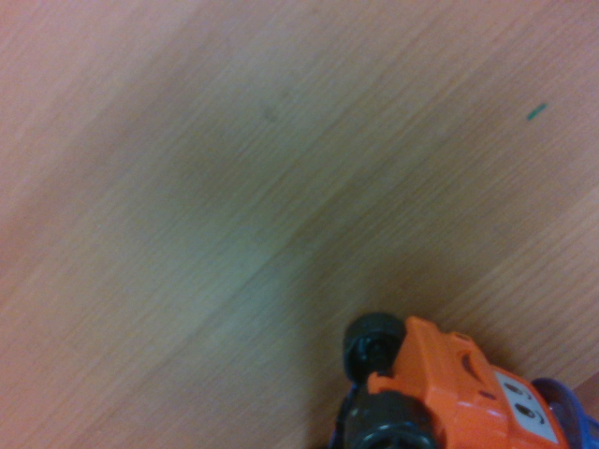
**Question:** Give me the range from the camera to the surface at (571, 49). [cm] No need to be exact. Just the number.
**Answer:** 11

**Question:** how far away is the surface at (200, 356) from the camera in this shot
[cm] No need to be exact. Just the number.
**Answer:** 13

**Question:** Looking at this photo, what's the depth of the surface at (498, 73), in cm? No need to be exact. Just the number.
**Answer:** 11

**Question:** The surface at (57, 427) and the surface at (271, 50): which is further from the camera?
**Answer:** surface at (57, 427)

**Question:** distance from the surface at (94, 62) to the surface at (200, 356), in cm? No need to be exact. Just the number.
**Answer:** 7

